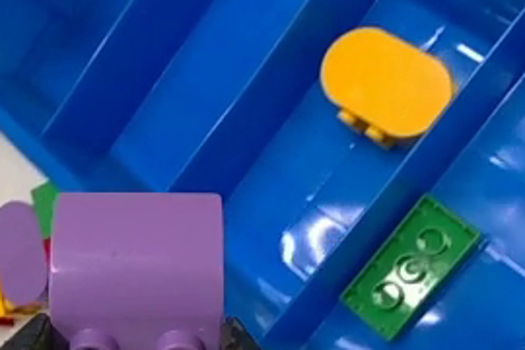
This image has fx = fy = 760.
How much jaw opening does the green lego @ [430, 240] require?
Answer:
3.0cm
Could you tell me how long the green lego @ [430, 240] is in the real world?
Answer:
6.3cm
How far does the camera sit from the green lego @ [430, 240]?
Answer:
34.8cm
